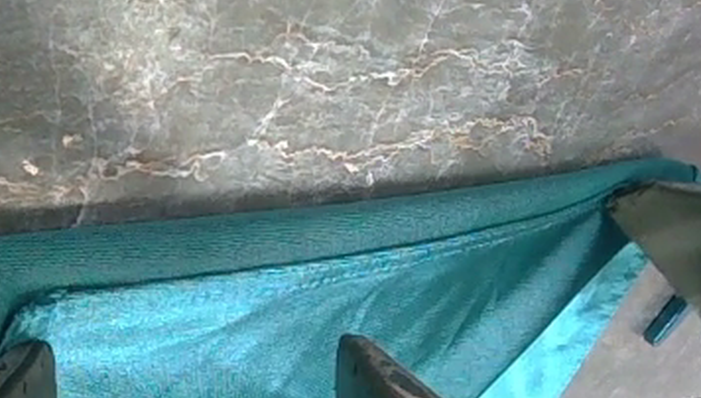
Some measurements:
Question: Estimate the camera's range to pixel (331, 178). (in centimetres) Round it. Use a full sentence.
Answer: Measured from the camera, pixel (331, 178) is 17 cm away.

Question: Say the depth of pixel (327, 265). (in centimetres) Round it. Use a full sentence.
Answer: From the viewpoint of this photo, pixel (327, 265) is 18 cm away.

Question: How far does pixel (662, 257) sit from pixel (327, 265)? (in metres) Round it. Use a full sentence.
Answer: The distance from pixel (327, 265) to pixel (662, 257) is 0.14 m.

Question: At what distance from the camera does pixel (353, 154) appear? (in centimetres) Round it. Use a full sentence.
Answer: Measured from the camera, pixel (353, 154) is 17 cm away.

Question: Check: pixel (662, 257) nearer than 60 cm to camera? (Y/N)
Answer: Y.

